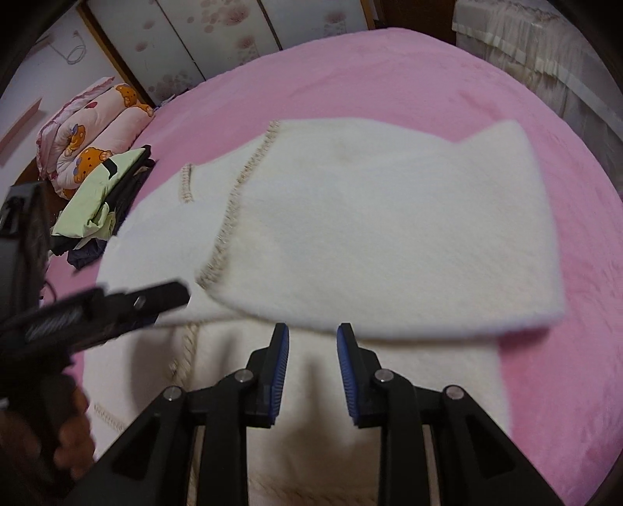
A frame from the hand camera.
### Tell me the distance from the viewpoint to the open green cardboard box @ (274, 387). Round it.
open green cardboard box not visible

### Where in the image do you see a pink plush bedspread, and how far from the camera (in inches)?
(409, 90), 12 inches

